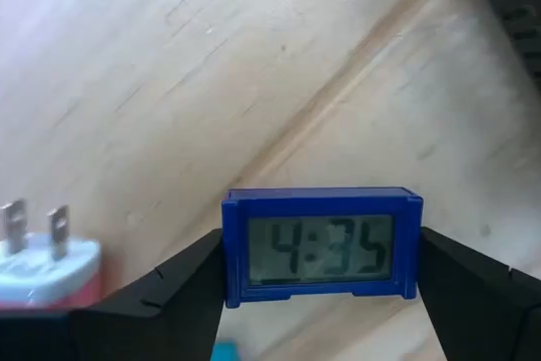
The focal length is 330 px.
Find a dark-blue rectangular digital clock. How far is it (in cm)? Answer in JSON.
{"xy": [317, 240], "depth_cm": 9.5}
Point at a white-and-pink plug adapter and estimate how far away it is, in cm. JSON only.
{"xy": [36, 270], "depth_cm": 9.1}
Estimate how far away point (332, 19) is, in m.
0.102
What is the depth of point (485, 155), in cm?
11.6
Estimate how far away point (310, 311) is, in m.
0.126
